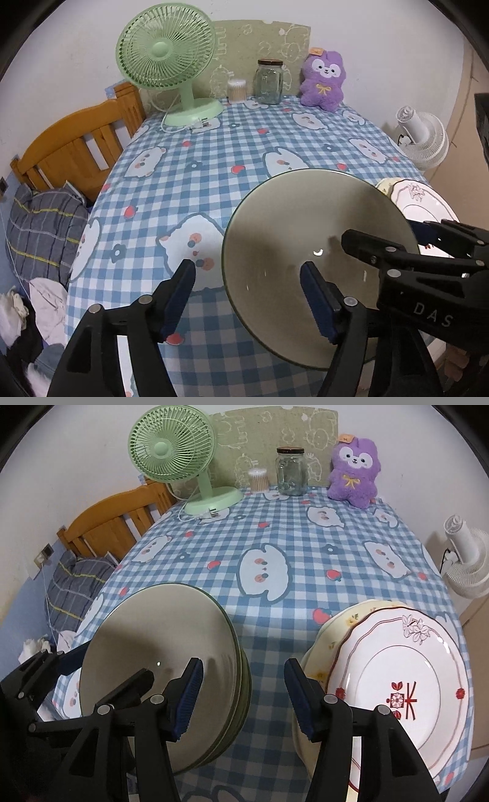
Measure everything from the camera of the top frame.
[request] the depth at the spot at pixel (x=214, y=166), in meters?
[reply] Roughly 0.302 meters from the viewpoint.
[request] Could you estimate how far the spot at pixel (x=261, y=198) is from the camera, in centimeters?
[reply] About 12.2 centimeters from the camera.
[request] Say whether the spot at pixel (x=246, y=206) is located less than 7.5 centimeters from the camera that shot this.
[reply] No
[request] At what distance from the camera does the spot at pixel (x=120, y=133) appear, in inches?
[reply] Looks like 20.8 inches.
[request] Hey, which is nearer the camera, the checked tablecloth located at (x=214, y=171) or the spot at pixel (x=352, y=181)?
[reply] Closer: the spot at pixel (x=352, y=181)
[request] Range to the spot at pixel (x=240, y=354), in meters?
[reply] 0.138 meters, roughly.
